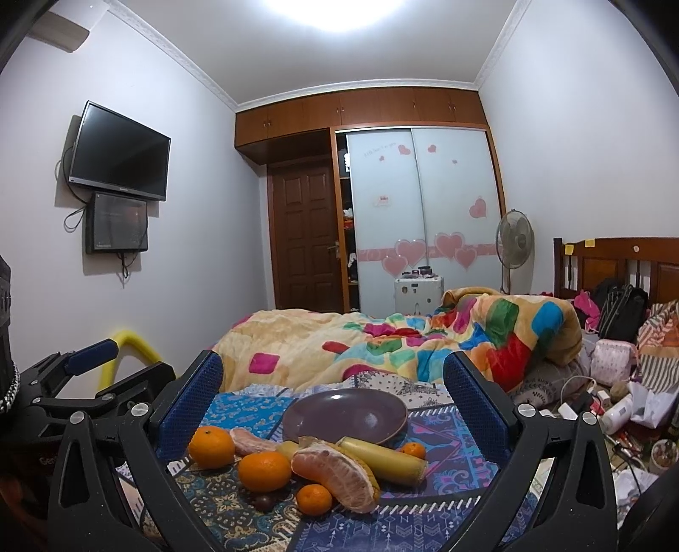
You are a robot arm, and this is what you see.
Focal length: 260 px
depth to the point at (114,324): 99.3 cm
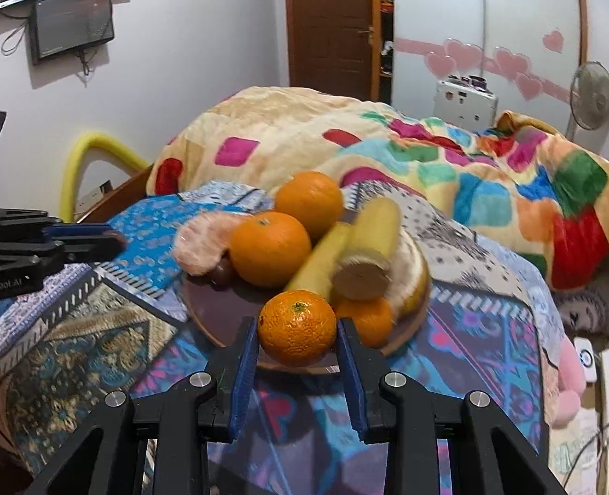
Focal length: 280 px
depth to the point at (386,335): 15.9 cm
